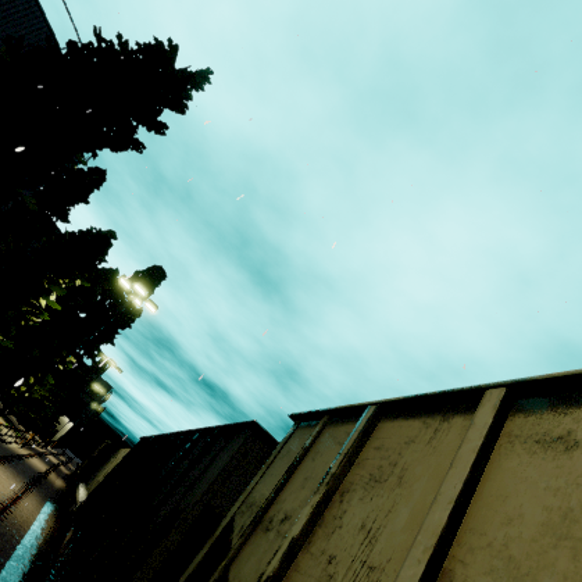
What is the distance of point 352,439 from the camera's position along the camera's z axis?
319cm

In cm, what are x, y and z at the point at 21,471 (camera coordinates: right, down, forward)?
(-1555, 1052, 2554)

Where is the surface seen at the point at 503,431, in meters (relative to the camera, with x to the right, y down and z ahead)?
(1.07, 0.71, 2.20)

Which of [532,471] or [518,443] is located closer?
[532,471]

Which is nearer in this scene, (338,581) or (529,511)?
(529,511)

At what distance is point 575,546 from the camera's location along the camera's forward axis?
4.91ft

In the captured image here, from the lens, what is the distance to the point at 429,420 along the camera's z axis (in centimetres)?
278

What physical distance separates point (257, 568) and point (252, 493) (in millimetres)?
1104

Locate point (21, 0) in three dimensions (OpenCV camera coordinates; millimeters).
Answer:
(-10641, -11429, 18039)

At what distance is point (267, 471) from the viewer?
420 cm

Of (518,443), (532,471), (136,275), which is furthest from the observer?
(136,275)

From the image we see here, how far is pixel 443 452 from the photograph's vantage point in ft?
7.96

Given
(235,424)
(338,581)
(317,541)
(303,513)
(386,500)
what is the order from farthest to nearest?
(235,424)
(303,513)
(317,541)
(386,500)
(338,581)

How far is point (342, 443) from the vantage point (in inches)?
136

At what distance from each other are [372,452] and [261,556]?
1.07 metres

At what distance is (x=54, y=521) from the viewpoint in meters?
19.6

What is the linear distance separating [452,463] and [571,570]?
746 millimetres

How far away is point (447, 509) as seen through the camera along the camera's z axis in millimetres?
1962

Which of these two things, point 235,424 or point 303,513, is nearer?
point 303,513

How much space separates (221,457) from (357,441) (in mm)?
3272

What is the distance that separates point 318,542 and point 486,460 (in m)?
1.19

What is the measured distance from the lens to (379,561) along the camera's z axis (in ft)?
7.04

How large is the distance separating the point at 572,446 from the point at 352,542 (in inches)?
50.2
